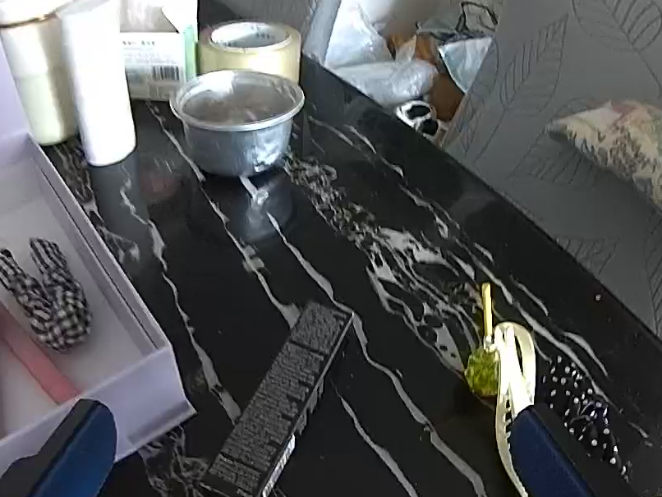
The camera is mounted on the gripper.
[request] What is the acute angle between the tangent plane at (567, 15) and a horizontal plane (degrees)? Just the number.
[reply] 66
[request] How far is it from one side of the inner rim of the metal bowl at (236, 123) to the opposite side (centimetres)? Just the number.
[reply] 8.8
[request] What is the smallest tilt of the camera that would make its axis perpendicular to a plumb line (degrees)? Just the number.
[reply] 44
